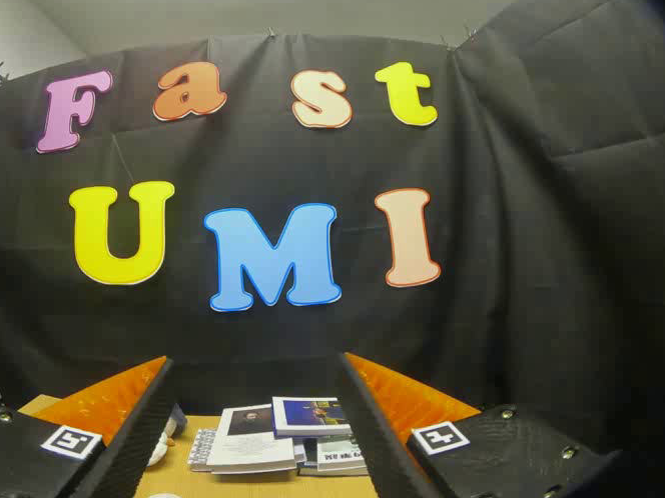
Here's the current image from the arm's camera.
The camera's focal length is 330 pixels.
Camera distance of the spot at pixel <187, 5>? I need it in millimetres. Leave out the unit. 1711
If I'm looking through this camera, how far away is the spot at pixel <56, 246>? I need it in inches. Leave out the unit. 28.4
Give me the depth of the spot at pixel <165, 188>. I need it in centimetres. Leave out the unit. 79.1
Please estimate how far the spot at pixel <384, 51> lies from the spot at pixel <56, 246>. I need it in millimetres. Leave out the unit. 1336
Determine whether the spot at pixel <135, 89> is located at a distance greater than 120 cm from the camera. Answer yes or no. No.
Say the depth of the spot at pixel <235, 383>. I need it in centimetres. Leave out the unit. 79.0
